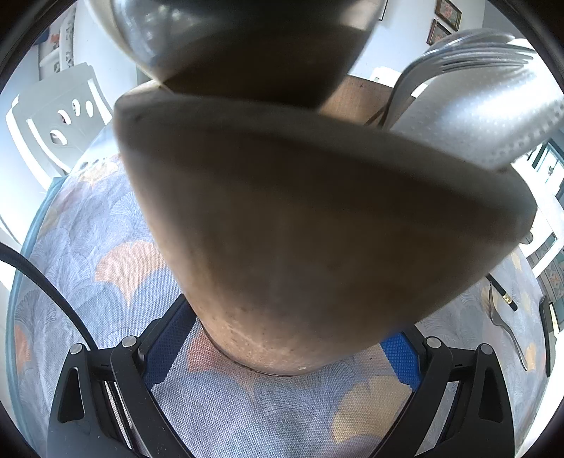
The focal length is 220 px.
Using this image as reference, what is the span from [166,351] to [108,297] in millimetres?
74

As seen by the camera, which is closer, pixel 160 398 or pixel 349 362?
pixel 160 398

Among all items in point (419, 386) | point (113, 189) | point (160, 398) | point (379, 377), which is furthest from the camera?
point (113, 189)

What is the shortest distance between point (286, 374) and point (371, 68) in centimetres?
119.9

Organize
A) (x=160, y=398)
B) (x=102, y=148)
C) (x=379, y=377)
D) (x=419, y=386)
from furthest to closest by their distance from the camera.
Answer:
(x=102, y=148) → (x=379, y=377) → (x=160, y=398) → (x=419, y=386)

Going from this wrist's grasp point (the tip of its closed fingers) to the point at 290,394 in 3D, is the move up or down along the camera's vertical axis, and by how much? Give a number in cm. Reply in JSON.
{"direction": "down", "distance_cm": 5.0}

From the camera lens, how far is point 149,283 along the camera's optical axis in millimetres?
121

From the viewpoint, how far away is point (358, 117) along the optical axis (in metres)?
0.079

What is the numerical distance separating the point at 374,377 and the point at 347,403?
0.024 metres

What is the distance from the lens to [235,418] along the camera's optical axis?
0.259 ft

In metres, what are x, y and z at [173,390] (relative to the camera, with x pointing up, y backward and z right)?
(-0.082, -0.082, -0.056)

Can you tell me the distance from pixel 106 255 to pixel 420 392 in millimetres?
195

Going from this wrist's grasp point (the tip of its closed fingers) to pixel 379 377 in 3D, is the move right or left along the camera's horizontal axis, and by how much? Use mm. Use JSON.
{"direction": "right", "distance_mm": 62}

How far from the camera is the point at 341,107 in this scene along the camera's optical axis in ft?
0.260

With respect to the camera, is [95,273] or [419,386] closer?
[419,386]

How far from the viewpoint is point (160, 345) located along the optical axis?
6.9 centimetres

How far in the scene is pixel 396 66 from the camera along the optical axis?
27.65 inches

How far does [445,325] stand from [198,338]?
183 millimetres

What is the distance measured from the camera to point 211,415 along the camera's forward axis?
78 millimetres

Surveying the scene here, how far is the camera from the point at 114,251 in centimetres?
12.8

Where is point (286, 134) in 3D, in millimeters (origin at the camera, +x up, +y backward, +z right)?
(14, -29, 1)

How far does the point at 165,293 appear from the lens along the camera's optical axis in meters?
0.119

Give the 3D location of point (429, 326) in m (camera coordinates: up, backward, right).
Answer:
(-0.070, -0.127, 0.116)

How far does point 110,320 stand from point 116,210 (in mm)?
102

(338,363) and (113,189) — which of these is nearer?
(338,363)

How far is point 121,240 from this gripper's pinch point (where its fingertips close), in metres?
0.127

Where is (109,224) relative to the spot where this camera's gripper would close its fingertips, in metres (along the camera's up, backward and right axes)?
(0.043, -0.011, -0.143)
